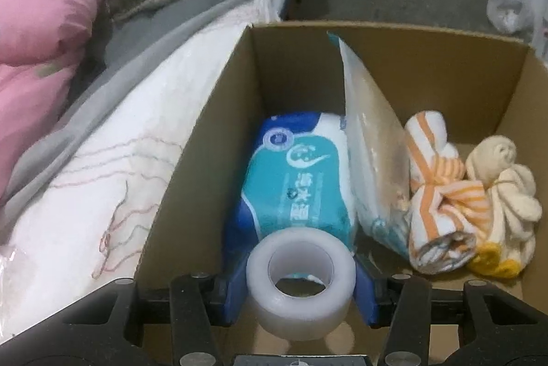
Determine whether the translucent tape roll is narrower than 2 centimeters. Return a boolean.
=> false
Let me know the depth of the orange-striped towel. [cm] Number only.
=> 20.3
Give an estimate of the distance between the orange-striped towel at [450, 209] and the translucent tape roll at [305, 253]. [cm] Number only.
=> 11.3
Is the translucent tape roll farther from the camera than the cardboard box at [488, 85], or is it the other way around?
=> cardboard box
